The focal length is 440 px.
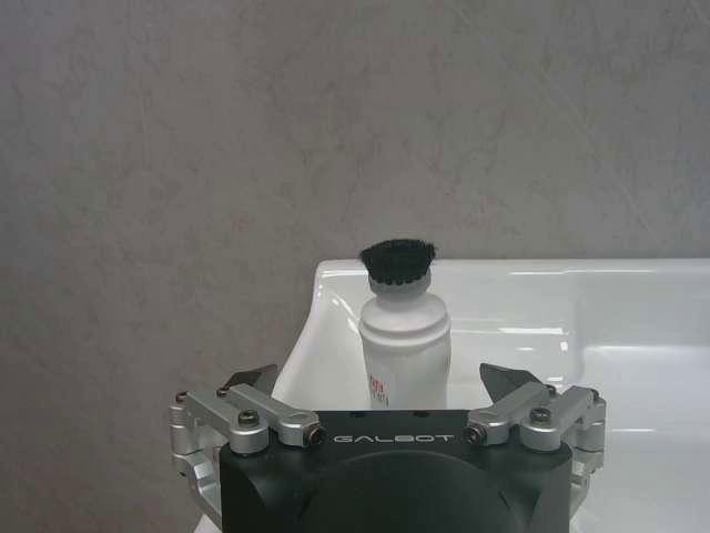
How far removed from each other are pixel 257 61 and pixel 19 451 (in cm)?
57.8

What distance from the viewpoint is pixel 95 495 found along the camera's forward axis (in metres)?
0.579

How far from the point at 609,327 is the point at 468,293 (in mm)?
113

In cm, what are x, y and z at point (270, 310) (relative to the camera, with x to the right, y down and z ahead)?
(-8.2, 3.6, 42.2)

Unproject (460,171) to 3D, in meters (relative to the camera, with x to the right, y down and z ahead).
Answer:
(0.085, -0.081, 0.347)

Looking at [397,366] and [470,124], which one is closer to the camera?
[397,366]

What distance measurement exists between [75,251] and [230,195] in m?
0.177

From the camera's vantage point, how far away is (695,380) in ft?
1.004

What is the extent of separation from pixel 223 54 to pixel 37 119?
0.595 ft

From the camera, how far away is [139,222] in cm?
40.5

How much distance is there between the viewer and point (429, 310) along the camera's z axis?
0.175 m

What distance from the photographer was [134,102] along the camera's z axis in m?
0.361

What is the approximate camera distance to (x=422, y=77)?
0.326 meters

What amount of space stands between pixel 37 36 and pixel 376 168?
293mm

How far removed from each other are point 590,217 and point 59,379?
1.888ft

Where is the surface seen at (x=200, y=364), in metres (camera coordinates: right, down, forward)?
(-0.164, 0.098, 0.461)

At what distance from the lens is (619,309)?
0.337m

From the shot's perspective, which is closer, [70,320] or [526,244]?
[526,244]

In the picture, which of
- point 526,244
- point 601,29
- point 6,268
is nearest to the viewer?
point 601,29

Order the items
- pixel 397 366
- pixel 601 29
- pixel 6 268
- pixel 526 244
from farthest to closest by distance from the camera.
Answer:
pixel 6 268 → pixel 526 244 → pixel 601 29 → pixel 397 366

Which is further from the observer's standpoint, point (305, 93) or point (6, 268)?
point (6, 268)

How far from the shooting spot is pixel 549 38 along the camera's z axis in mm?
303

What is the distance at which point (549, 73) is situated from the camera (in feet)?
1.021
